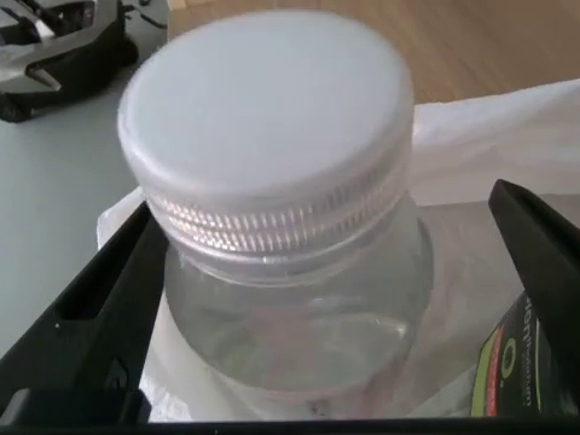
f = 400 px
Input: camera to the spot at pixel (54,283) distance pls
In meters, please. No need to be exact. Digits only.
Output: 1.16
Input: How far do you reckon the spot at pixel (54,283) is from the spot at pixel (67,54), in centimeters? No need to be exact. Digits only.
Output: 90
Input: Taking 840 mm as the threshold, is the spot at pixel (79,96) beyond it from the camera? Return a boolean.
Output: True
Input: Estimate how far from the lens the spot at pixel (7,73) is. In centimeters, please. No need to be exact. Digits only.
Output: 148
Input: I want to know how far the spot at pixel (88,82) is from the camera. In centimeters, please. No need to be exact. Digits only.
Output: 163
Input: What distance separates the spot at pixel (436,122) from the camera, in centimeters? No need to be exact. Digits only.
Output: 19
